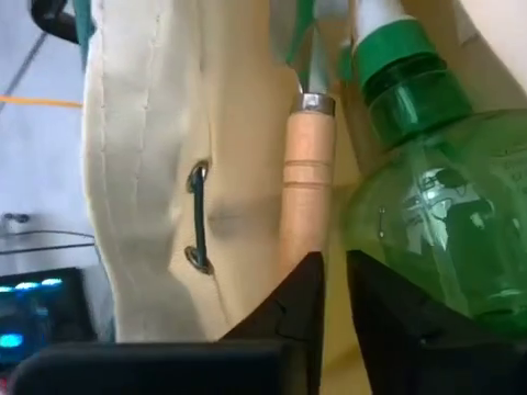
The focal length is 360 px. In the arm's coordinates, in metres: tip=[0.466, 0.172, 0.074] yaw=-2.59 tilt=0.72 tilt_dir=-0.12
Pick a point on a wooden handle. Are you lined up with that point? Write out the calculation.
Wooden handle: pixel (310, 151)
Going straight down, the gripper lands at: (511, 232)
Offset right in the picture ~ 0.000 m
Offset up in the picture ~ 0.032 m
Picture right, in the arm's axes = (cos(yaw), sin(yaw)) = (cos(-2.59), sin(-2.59)) = (-0.852, -0.524)
Picture up, in the arm's axes = (-sin(yaw), cos(yaw)) = (0.524, -0.852)
Move = offset right * picture right + offset up * picture up = 0.000 * (-0.852, -0.524) + 0.032 * (0.524, -0.852) = (0.017, -0.027) m
New position = tip + move = (0.466, 0.172) + (0.017, -0.027) = (0.483, 0.145) m
Length of the move = sqrt(0.017**2 + (-0.027)**2) = 0.032 m
Lined up (within 0.02 m)? 0.032 >= 0.02, so no
